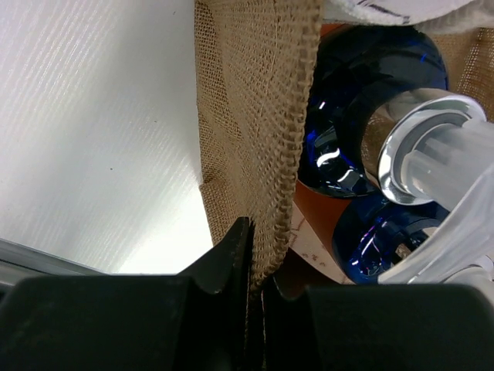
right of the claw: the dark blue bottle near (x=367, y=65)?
Yep
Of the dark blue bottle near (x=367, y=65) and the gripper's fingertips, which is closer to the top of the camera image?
The dark blue bottle near (x=367, y=65)
